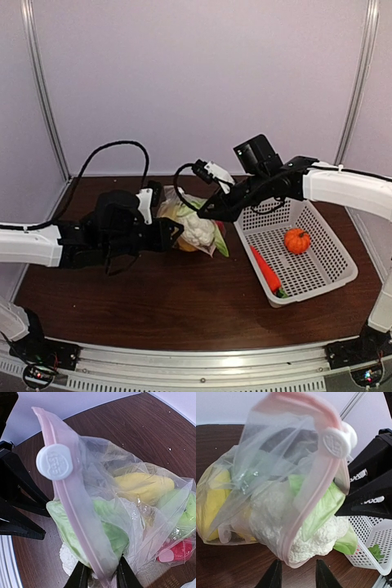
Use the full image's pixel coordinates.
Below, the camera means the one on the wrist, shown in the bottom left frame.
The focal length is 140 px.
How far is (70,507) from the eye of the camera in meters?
0.07

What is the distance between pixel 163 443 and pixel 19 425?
1.934 ft

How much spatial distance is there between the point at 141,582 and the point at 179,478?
25.7 centimetres

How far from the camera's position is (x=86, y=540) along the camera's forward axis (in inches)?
2.71

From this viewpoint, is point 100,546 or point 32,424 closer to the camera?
point 100,546

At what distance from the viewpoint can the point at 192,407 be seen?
1.222ft

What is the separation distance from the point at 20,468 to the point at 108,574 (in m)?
0.12

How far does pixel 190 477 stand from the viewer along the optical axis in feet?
1.00

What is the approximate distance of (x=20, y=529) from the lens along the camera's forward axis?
0.12m

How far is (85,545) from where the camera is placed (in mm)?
69

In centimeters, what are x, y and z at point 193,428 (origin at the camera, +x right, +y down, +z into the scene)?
(33.8, -21.9, 37.8)

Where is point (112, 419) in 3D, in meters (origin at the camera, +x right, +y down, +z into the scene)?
(0.052, -0.258, 0.462)

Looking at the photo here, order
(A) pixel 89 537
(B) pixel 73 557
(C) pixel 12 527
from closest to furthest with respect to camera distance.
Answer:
(A) pixel 89 537
(B) pixel 73 557
(C) pixel 12 527

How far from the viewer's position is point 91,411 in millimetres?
515

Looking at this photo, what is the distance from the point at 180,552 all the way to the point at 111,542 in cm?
21.4

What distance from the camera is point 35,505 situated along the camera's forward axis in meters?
0.14

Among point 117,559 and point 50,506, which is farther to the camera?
point 50,506
